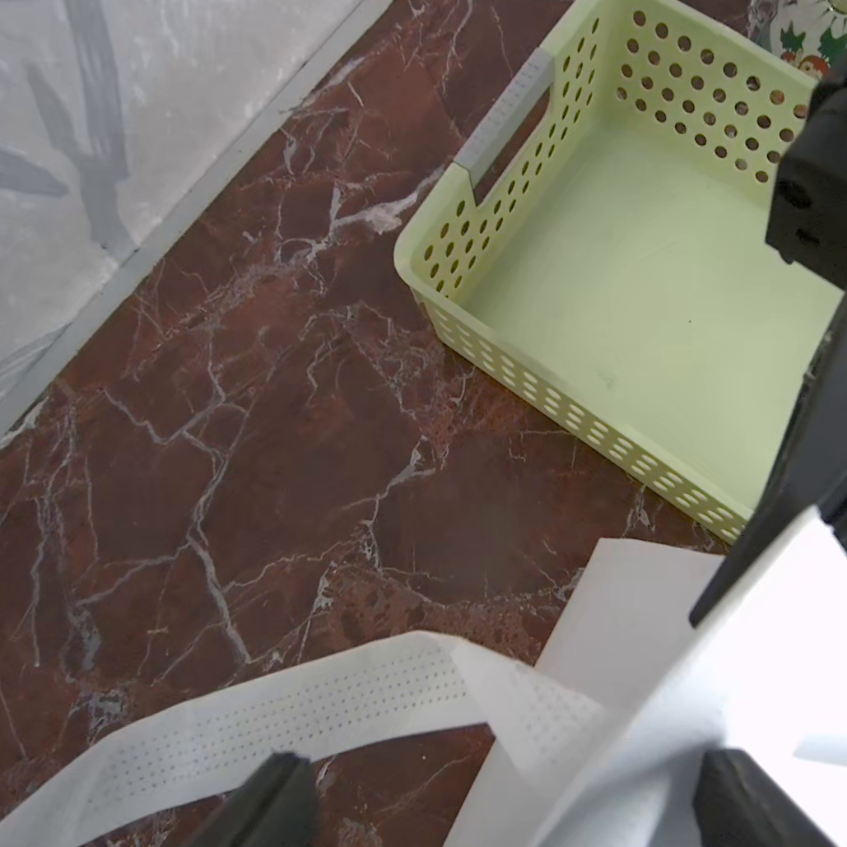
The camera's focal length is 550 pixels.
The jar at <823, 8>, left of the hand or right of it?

Right for the jar at <823, 8>.

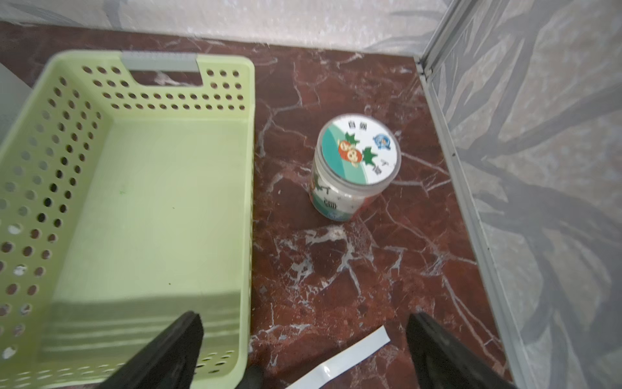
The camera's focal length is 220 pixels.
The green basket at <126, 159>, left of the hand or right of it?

Left for the green basket at <126, 159>.

